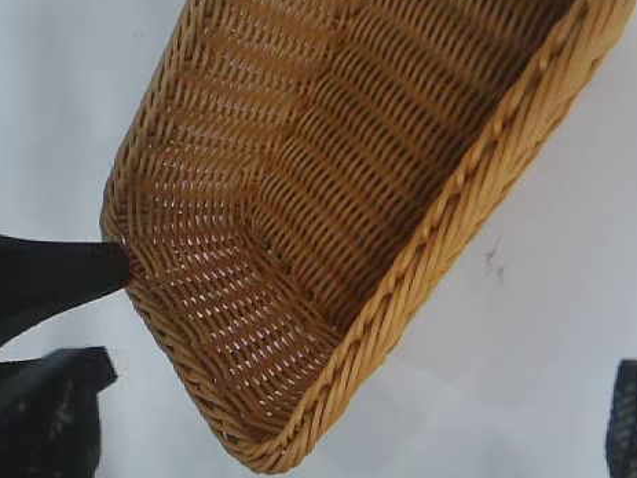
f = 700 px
Prompt: Quick one: depth of point (476, 248)? Reply in plain English.
Response: The camera's distance to point (476, 248) comes out to 32.1 cm.

Prompt: Farther one, point (0, 422) or point (17, 46)? Reply in plain English.
Response: Of point (0, 422) and point (17, 46), the camera is farther from point (17, 46).

Prompt: Which of point (421, 11) and point (21, 401) is at the front, depth-wise? Reply in plain English.
Response: The nearer to the camera, of point (421, 11) and point (21, 401), is point (21, 401).

Prompt: Please give distance of point (413, 148) from point (21, 401). Reply in plain English.
Response: The segment joining point (413, 148) and point (21, 401) has a length of 26.6 cm.

Prompt: Work out how far point (413, 148) is from the camera's viewpoint. Reply in plain English.
Response: Point (413, 148) appears at a camera distance of 34.2 cm.

